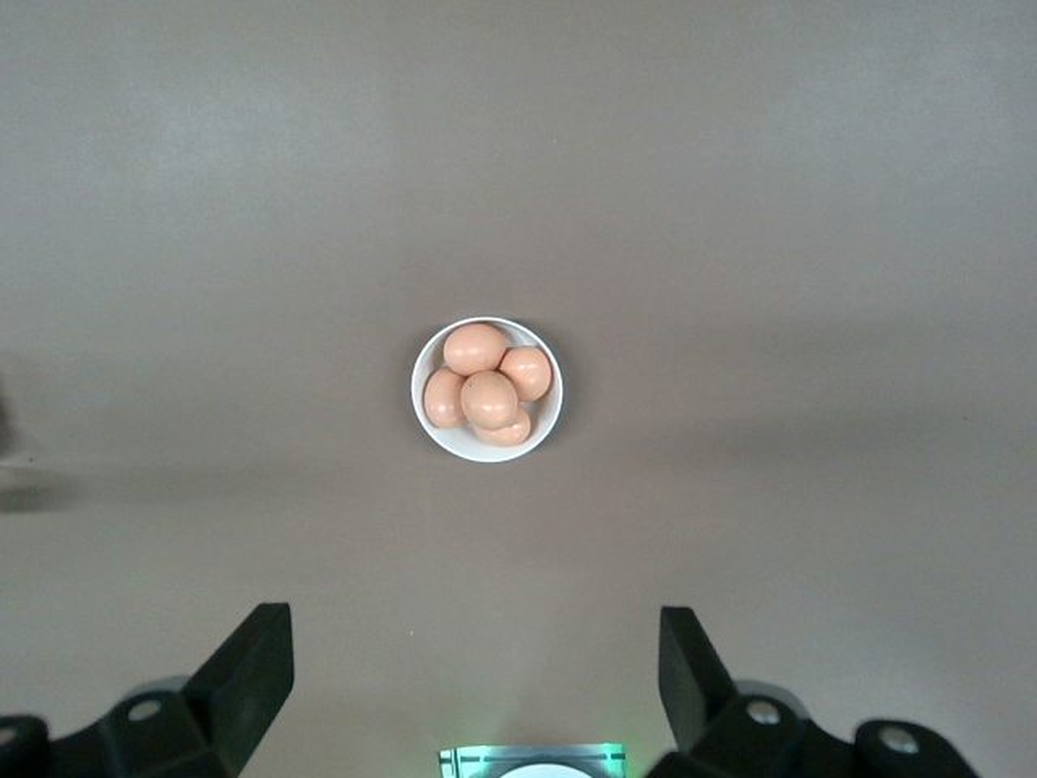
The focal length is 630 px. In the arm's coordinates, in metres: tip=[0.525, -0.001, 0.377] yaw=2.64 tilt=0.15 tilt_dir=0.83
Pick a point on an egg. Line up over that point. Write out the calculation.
Egg: pixel (473, 349)
Going straight down, the gripper lands at: (519, 354)
Error right in the picture ≈ -0.034 m
Error up in the picture ≈ 0.006 m
Picture right, in the arm's axes = (cos(yaw), sin(yaw)) = (cos(2.64), sin(2.64)) = (-0.877, 0.481)
Picture up, in the arm's axes = (-sin(yaw), cos(yaw)) = (-0.481, -0.877)
Move = error right × picture right + error up × picture up = -0.034 × (-0.877, 0.481) + 0.006 × (-0.481, -0.877) = (0.027, -0.022) m
Goal = tip + move = (0.525, -0.001) + (0.027, -0.022) = (0.552, -0.023) m
Length of the move = √(0.027² + (-0.022)²) = 0.035 m
Lined up already (within 0.02 m)? 0.035 ≥ 0.02, so no
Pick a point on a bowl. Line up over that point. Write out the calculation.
Bowl: pixel (459, 441)
Going straight down, the gripper lands at: (519, 354)
Error right in the picture ≈ -0.049 m
Error up in the picture ≈ -0.073 m
Picture right, in the arm's axes = (cos(yaw), sin(yaw)) = (cos(2.64), sin(2.64)) = (-0.877, 0.481)
Picture up, in the arm's axes = (-sin(yaw), cos(yaw)) = (-0.481, -0.877)
Move = error right × picture right + error up × picture up = -0.049 × (-0.877, 0.481) + (-0.073) × (-0.481, -0.877) = (0.078, 0.040) m
Goal = tip + move = (0.525, -0.001) + (0.078, 0.040) = (0.603, 0.039) m
Length of the move = √(0.078² + 0.040²) = 0.088 m
Lined up already (within 0.02 m)? 0.088 ≥ 0.02, so no
